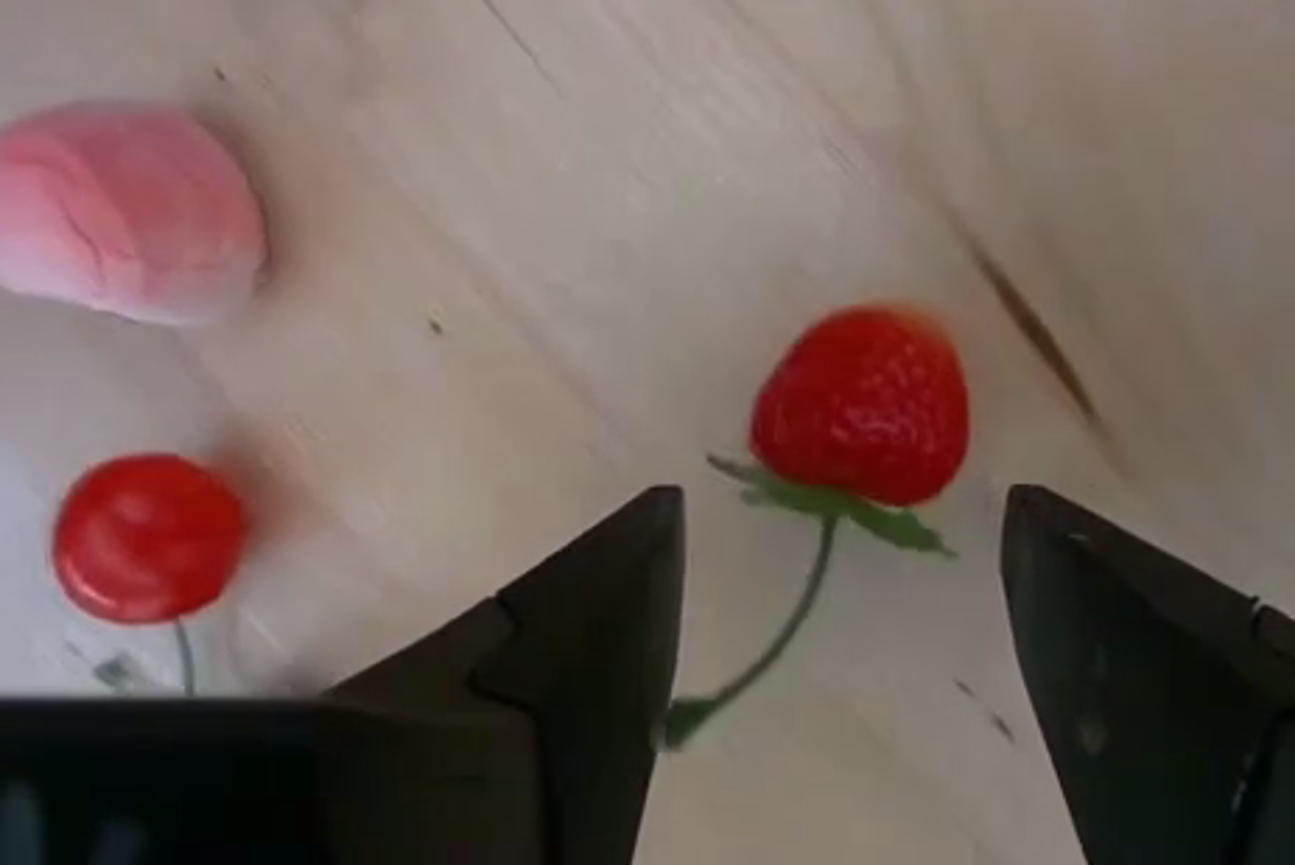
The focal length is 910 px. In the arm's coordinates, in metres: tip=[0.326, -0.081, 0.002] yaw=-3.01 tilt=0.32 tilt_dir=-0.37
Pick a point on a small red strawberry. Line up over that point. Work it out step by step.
Small red strawberry: pixel (865, 404)
Spot straight below the gripper: (866, 506)
Gap right in the picture ≈ 0.002 m
Gap up in the picture ≈ 0.017 m
Picture right, in the arm's axes = (cos(yaw), sin(yaw)) = (cos(-3.01), sin(-3.01)) = (-0.991, -0.131)
Picture up, in the arm's axes = (-sin(yaw), cos(yaw)) = (0.131, -0.991)
Move = gap right × picture right + gap up × picture up = 0.002 × (-0.991, -0.131) + 0.017 × (0.131, -0.991) = (0.000, -0.017) m
Goal = tip + move = (0.326, -0.081) + (0.000, -0.017) = (0.326, -0.098) m
Distance to move = √(0.000² + (-0.017)²) = 0.017 m
Lined up before the move (within 0.02 m)? 0.017 < 0.02, so yes
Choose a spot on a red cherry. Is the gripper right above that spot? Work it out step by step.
Red cherry: pixel (146, 533)
Spot straight below the gripper: (866, 506)
Gap right in the picture ≈ -0.102 m
Gap up in the picture ≈ -0.008 m
Picture right, in the arm's axes = (cos(yaw), sin(yaw)) = (cos(-3.01), sin(-3.01)) = (-0.991, -0.131)
Picture up, in the arm's axes = (-sin(yaw), cos(yaw)) = (0.131, -0.991)
Move = gap right × picture right + gap up × picture up = -0.102 × (-0.991, -0.131) + (-0.008) × (0.131, -0.991) = (0.100, 0.021) m
Goal = tip + move = (0.326, -0.081) + (0.100, 0.021) = (0.426, -0.060) m
Distance to move = √(0.100² + 0.021²) = 0.102 m
Lined up (within 0.02 m)? 0.102 ≥ 0.02, so no
